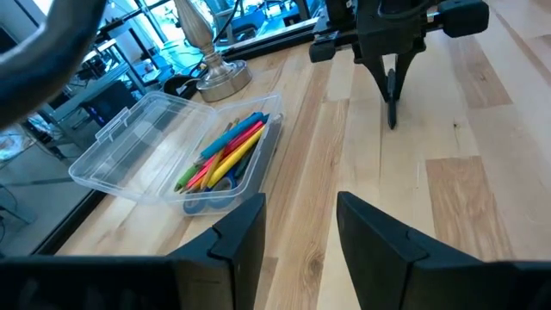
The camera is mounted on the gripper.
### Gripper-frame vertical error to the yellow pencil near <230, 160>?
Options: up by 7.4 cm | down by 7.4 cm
down by 7.4 cm

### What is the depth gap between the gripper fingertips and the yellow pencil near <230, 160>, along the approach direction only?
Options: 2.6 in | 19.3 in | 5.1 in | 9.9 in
9.9 in

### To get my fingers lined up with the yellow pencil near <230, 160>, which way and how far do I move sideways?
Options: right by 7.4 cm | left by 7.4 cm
left by 7.4 cm

